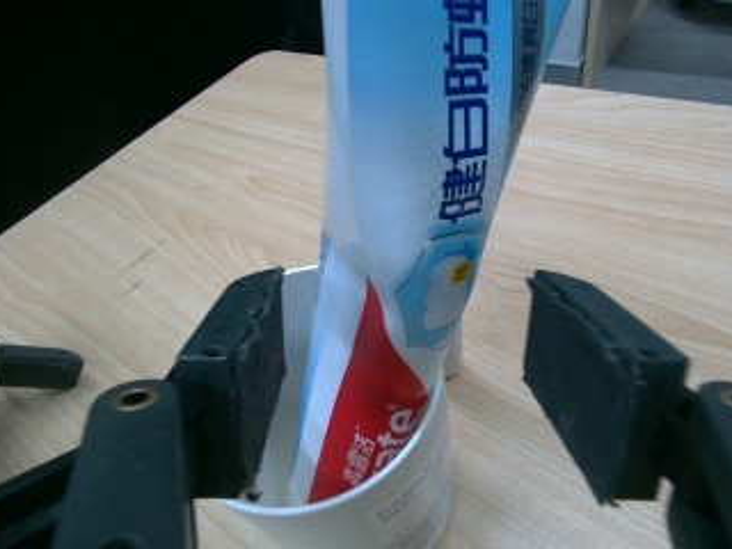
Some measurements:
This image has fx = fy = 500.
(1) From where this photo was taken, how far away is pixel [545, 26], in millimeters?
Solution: About 87mm
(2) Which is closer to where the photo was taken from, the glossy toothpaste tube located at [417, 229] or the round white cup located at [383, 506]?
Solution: The glossy toothpaste tube
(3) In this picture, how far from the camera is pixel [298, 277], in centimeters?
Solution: About 16.0cm
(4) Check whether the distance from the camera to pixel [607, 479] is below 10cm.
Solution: Yes
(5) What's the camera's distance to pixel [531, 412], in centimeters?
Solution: About 21.2cm
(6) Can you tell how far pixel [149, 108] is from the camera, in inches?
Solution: About 37.6in
